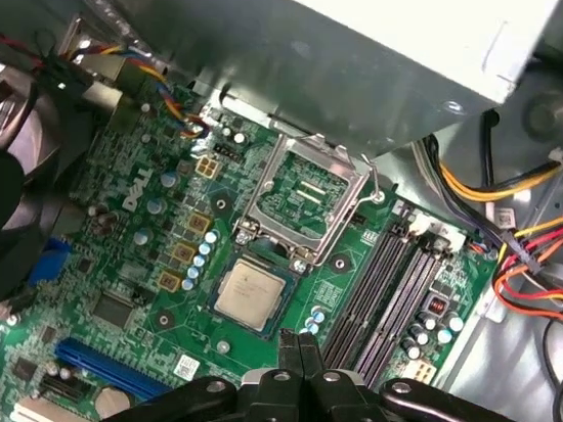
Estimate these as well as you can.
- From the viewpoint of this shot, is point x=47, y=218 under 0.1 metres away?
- no
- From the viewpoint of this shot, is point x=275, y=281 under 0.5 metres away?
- yes
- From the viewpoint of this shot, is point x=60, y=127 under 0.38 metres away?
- yes
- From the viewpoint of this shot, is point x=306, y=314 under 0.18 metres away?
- no
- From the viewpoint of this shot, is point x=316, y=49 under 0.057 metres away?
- no
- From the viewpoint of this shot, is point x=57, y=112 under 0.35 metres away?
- yes
